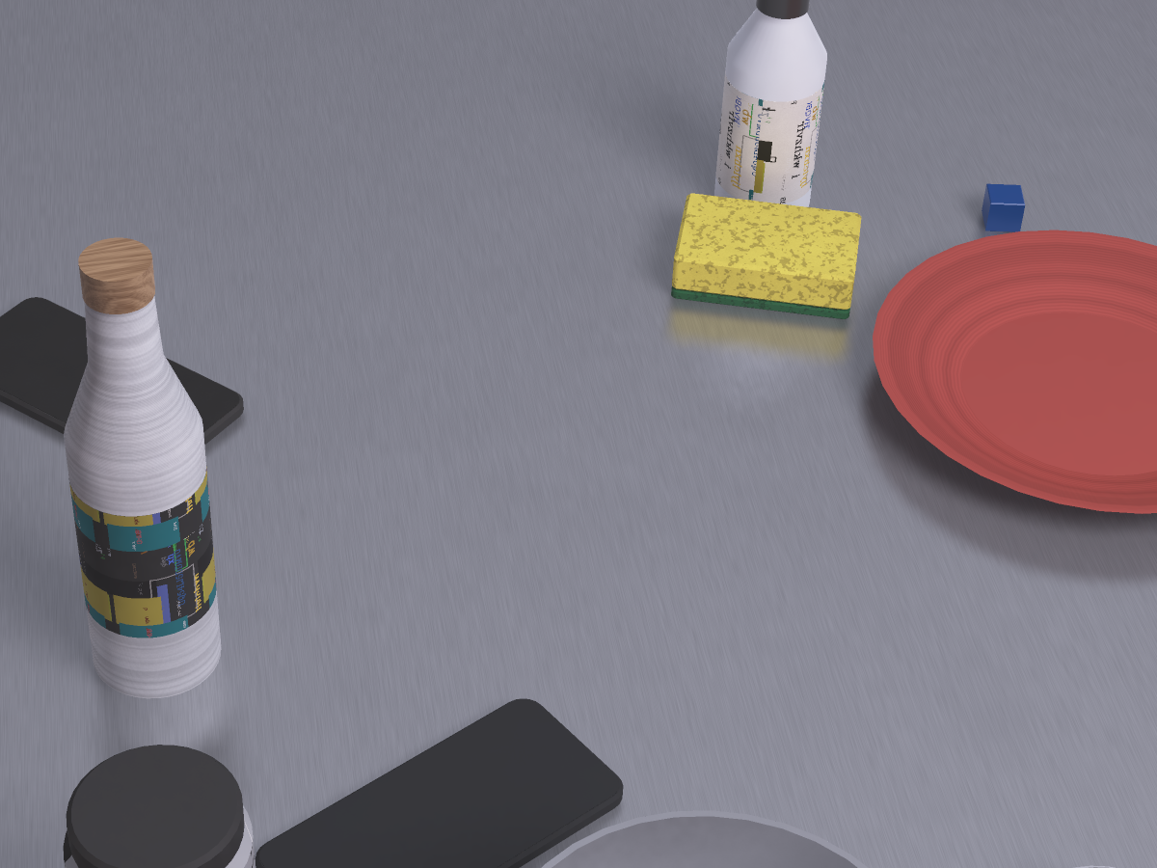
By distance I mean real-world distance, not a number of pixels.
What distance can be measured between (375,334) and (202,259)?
0.392ft

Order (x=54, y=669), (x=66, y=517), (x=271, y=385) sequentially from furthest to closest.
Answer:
(x=271, y=385) > (x=66, y=517) > (x=54, y=669)

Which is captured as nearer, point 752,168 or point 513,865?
point 513,865

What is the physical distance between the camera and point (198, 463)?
1064mm

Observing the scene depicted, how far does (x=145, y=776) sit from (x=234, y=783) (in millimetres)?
34

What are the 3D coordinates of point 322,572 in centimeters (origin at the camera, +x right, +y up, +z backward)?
(-12.6, -6.8, -119.9)

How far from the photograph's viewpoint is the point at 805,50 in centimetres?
136.8

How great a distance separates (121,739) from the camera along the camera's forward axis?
111.2 centimetres

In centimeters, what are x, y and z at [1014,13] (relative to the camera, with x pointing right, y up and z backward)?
(29.0, 27.9, -162.5)

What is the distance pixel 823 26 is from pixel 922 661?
0.575 m

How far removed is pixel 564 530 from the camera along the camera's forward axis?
1.228 m

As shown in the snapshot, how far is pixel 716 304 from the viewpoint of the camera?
4.507 ft

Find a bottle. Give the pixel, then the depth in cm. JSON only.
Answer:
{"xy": [139, 489], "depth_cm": 104.7}

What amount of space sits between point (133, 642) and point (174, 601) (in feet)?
0.101

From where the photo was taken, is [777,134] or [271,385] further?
[777,134]

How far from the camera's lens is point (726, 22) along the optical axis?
5.258ft

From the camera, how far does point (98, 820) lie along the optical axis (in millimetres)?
904

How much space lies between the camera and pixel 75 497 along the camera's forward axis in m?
1.067

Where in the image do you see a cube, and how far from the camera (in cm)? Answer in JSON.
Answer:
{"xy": [1003, 207], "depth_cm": 142.5}
